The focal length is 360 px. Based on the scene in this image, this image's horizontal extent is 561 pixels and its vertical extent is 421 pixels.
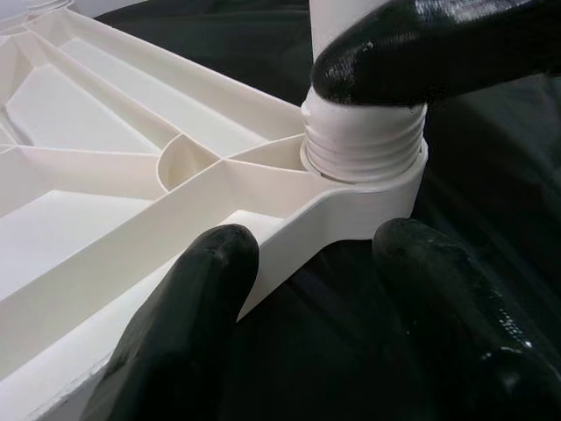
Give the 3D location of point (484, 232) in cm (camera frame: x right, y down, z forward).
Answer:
(8.5, 1.1, 14.9)

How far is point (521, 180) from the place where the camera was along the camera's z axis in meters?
0.165

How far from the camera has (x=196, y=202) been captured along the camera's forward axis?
0.466 feet

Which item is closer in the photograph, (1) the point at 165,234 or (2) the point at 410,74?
(2) the point at 410,74

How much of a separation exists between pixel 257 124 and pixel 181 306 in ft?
0.488

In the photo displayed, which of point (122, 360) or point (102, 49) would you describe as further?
point (102, 49)

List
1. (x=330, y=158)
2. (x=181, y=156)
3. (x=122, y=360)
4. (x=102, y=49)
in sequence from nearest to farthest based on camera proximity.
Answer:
1. (x=122, y=360)
2. (x=330, y=158)
3. (x=181, y=156)
4. (x=102, y=49)

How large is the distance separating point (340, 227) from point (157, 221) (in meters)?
0.069

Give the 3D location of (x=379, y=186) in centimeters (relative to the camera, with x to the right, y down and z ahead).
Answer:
(3.2, -0.7, 11.9)

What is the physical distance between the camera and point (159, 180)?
150 mm

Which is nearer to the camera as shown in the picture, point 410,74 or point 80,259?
point 410,74

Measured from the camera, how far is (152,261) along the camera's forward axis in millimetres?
136

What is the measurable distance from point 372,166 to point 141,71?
0.238 metres

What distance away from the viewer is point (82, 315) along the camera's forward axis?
5.08 inches

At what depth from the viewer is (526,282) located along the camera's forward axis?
133 millimetres

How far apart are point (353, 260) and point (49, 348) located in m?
0.114

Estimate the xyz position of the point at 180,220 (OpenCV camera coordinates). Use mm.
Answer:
(-40, 5, 140)

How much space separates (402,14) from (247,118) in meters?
0.141

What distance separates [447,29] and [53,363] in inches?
5.77

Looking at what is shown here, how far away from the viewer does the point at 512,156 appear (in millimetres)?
178

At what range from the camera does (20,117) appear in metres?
0.255

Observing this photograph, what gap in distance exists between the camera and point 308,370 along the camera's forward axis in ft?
0.385

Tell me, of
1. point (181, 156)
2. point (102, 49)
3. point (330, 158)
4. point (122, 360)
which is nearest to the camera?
point (122, 360)
